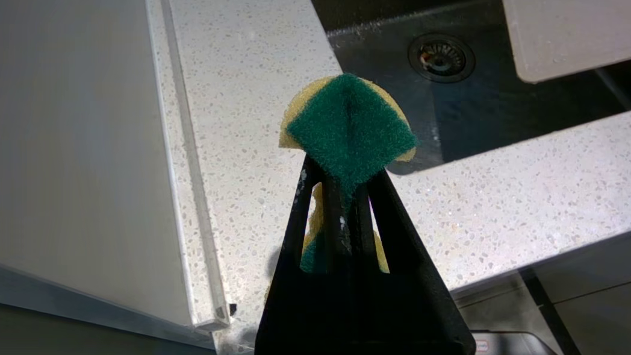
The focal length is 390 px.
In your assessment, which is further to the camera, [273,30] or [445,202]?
[273,30]

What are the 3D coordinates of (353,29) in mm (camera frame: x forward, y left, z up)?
(714, -69, 273)

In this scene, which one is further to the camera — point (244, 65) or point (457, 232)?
point (244, 65)

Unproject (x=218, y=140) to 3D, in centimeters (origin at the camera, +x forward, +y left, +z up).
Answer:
(35.2, 8.8, 3.3)

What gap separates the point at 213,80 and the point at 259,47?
0.061 metres

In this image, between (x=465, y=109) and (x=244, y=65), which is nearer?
(x=244, y=65)

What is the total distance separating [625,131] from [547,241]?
14.3 cm

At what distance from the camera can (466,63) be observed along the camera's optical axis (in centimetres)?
69.3

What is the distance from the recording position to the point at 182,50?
407 mm

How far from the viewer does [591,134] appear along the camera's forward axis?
35.7 centimetres

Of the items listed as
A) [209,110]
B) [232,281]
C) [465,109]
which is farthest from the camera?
[465,109]

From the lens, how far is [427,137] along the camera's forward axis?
0.621 m

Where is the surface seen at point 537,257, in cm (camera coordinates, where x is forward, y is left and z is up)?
(30.9, -17.3, -6.2)

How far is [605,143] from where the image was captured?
0.353 m

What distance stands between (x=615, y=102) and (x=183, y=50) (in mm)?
688

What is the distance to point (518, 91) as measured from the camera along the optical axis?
66.6 centimetres

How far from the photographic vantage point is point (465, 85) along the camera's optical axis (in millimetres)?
671

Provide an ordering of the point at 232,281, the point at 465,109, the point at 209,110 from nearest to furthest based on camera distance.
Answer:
the point at 232,281 → the point at 209,110 → the point at 465,109

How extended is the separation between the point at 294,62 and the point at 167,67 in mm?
125

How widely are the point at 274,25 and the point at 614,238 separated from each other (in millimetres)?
371

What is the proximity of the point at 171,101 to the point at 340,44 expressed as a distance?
44.7 centimetres

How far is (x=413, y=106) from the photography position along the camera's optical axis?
64.9cm

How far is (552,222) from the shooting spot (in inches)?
12.63
